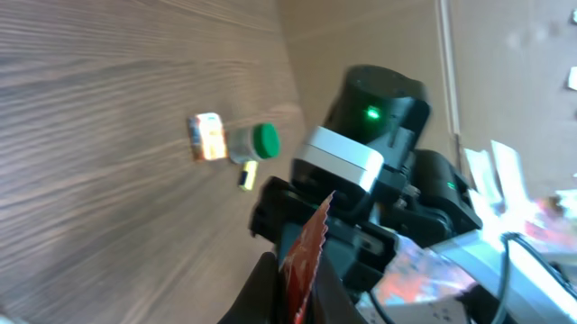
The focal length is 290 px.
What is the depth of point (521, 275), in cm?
28.8
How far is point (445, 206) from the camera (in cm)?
23.9
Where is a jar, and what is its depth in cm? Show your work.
Position in the image: (253, 142)
Edges: (249, 127), (257, 160)
Size in the image = √((257 − 249)² + (160 − 127)²) = 34 px
Actual size ≈ 6.1 cm
Distance = focal length × actual size ÷ size in the image = 290 × 6.1 ÷ 34 = 52.0 cm
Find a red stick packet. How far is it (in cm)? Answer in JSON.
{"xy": [299, 265], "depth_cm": 7.5}
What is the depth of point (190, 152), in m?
0.460
